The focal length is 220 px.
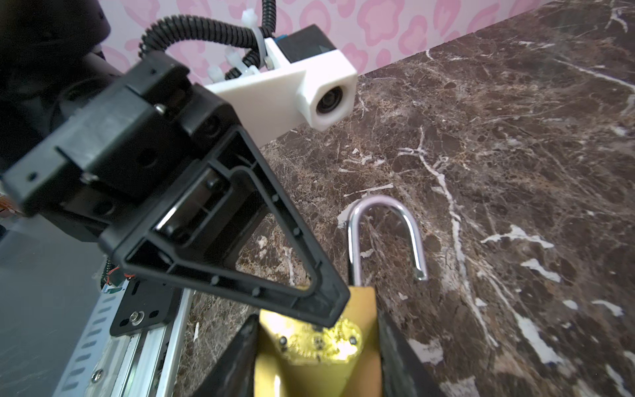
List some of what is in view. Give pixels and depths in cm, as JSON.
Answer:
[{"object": "brass padlock", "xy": [319, 357], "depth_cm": 7.9}]

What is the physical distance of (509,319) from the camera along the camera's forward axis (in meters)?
0.151

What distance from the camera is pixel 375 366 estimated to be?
80 mm

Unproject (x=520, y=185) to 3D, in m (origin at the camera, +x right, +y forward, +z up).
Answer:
(0.190, 0.206, 0.013)

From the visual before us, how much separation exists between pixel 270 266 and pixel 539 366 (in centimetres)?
20.9

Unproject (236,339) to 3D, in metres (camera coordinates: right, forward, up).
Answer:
(-0.028, 0.077, -0.045)

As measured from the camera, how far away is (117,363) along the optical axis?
21.2 cm

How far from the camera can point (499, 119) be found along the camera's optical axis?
10.25 inches

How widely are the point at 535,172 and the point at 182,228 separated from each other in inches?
11.35

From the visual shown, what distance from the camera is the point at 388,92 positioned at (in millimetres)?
361

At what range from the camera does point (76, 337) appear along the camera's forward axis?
24.3 centimetres

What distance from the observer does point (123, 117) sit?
7.0cm

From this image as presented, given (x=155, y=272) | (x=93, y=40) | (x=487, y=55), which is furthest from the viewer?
(x=487, y=55)

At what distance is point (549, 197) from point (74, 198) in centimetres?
30.4

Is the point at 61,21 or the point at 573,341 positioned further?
the point at 573,341

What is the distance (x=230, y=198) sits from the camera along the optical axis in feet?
0.298

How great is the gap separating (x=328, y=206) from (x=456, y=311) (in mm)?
146

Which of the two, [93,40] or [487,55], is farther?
[487,55]
